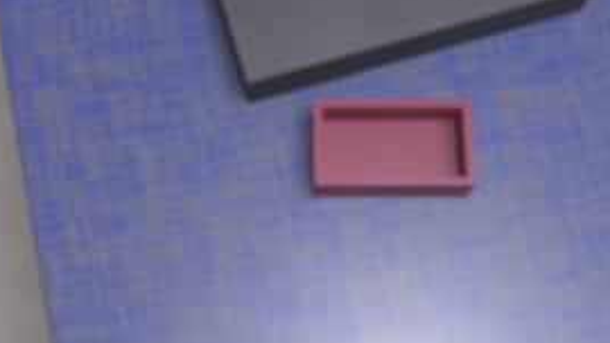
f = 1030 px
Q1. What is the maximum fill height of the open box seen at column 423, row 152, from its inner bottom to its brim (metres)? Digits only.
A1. 0.025

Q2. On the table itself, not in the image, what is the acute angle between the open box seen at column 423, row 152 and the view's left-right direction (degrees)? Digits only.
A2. 1

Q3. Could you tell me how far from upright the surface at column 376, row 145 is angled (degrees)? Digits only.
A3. 90

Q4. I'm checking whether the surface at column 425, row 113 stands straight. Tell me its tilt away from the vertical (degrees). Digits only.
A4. 8

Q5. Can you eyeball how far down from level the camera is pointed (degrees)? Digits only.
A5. 75

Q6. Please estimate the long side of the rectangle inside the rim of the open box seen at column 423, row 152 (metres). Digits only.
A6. 0.077

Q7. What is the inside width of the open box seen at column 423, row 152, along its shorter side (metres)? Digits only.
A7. 0.040

